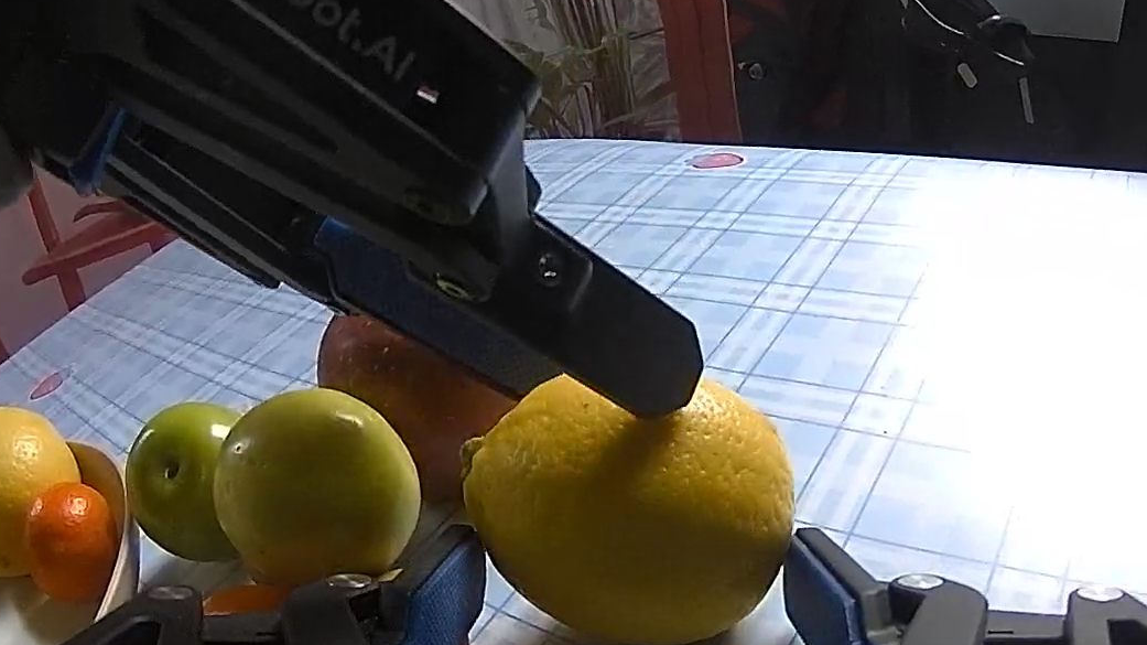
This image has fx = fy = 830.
<question>To bring the yellow citrus fruit located at (x=645, y=531) to the green fruit located at (x=314, y=482), should the robot move it toward the left or the right side of the image?</question>
<answer>left</answer>
<question>Is the yellow citrus fruit located at (x=645, y=531) too wide to fit in the gripper, which opens to 1in? Return a boolean.</question>
<answer>true</answer>
